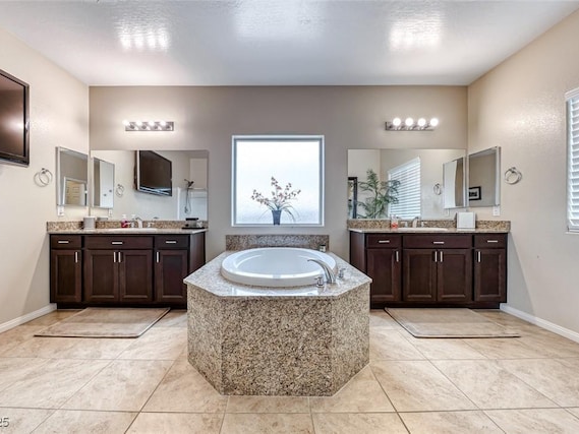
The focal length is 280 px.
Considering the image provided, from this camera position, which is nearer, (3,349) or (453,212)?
(3,349)

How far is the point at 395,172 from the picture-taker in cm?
366

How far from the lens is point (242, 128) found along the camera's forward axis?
11.6 feet

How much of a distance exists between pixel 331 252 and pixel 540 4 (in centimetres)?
281

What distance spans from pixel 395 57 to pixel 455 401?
298cm

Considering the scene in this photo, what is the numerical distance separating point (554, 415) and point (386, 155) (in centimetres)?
280

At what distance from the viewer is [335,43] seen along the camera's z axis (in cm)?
265

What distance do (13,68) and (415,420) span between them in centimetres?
412

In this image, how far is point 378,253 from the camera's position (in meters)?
3.12

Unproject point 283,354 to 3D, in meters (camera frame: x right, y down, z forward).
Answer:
(-0.04, 0.79, 1.62)

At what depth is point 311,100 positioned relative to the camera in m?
3.55

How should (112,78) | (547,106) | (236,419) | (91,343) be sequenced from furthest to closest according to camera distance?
(112,78), (547,106), (91,343), (236,419)

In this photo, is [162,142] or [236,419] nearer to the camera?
[236,419]

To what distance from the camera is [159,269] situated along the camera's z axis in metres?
2.98

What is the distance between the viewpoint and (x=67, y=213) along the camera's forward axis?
3.14 metres

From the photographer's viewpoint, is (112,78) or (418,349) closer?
(418,349)

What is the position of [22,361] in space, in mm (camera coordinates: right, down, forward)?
(-1911, 1035, 1927)

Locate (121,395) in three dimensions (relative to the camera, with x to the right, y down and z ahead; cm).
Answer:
(-97, 103, 158)

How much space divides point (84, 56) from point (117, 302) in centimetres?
259

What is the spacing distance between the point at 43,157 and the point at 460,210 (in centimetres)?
486

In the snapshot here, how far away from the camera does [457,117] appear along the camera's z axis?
12.1ft

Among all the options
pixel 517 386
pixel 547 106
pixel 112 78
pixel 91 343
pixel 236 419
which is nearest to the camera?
pixel 236 419

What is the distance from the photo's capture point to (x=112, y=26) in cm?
235
